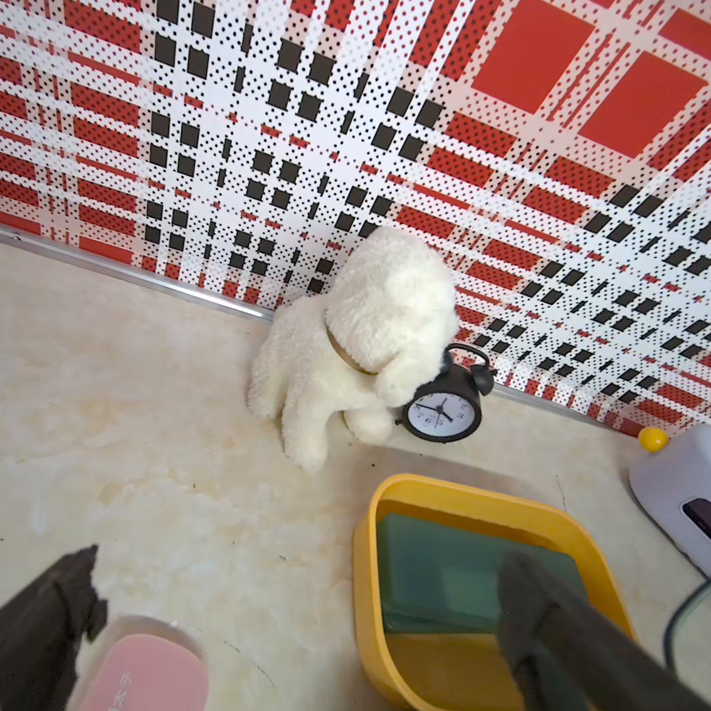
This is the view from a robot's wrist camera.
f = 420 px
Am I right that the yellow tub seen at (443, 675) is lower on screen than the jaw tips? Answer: Yes.
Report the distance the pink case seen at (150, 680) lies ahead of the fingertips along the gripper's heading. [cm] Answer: I'd say 9.2 cm.
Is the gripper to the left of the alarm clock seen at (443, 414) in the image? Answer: Yes.
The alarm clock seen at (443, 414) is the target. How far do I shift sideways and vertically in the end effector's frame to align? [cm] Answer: The gripper should go 17.3 cm right and 20.7 cm down.
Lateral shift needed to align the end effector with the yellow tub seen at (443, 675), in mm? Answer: Something like 124 mm right.
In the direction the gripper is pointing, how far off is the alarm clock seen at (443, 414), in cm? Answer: Roughly 33.2 cm ahead of the tips.
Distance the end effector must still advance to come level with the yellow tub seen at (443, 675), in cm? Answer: Around 12.9 cm forward.
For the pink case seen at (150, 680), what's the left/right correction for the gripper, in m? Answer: It comes to 0.095 m left.
